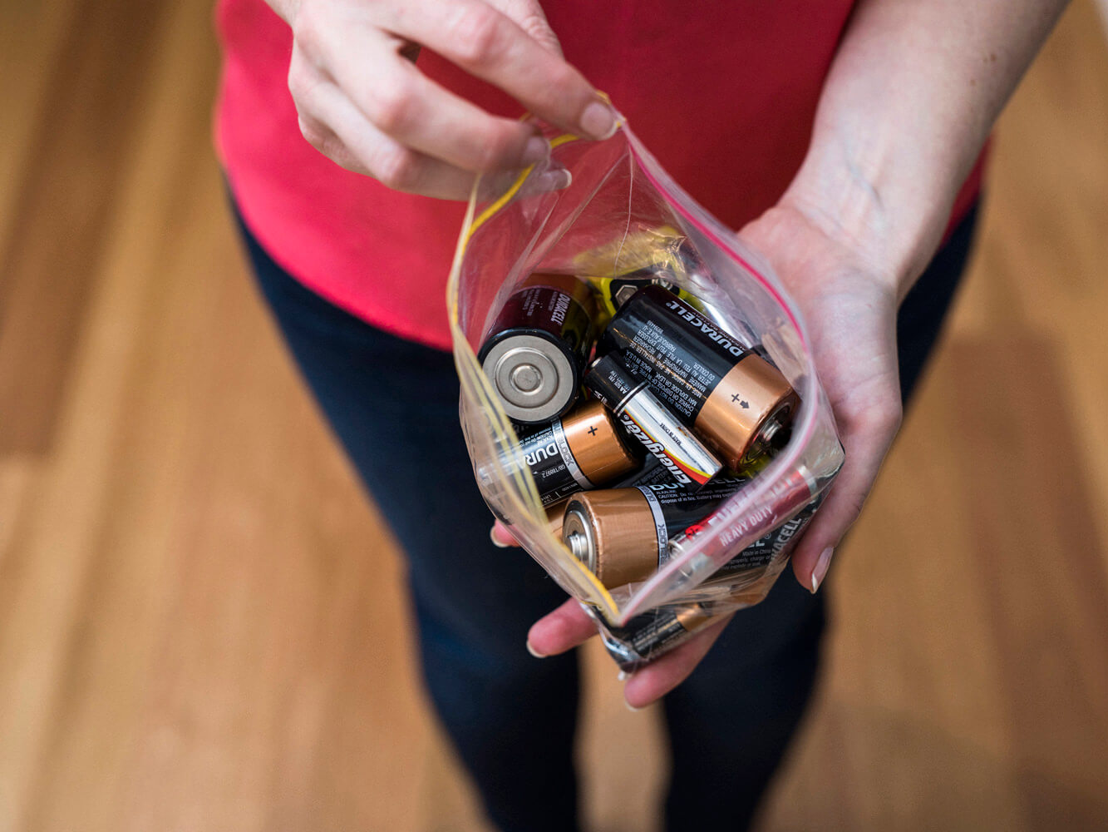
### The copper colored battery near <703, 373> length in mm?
62 millimetres

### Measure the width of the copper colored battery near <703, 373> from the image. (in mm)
29 millimetres

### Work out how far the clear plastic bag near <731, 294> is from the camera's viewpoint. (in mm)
397 millimetres

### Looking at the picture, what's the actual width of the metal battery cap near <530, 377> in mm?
29 millimetres

